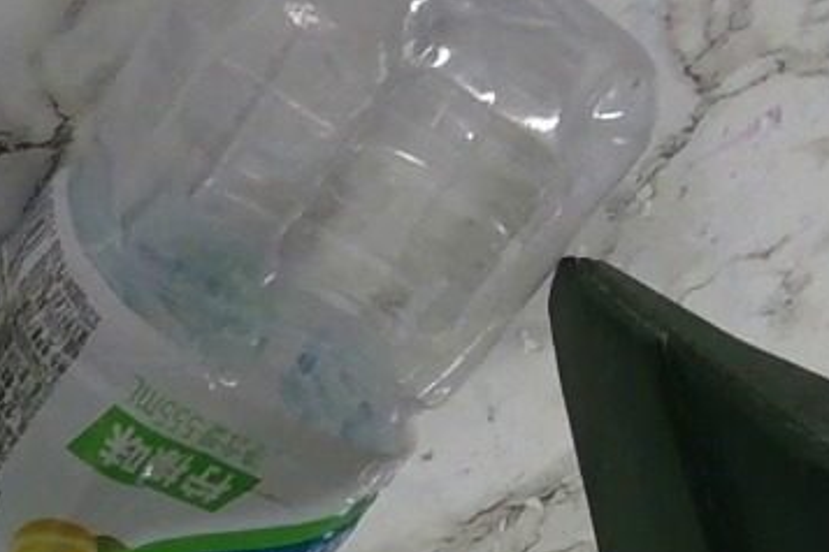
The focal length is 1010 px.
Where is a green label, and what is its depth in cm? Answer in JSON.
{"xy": [119, 448], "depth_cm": 13.5}
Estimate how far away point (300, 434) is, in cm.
14.1
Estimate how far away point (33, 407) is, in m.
0.136
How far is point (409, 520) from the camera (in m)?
0.245
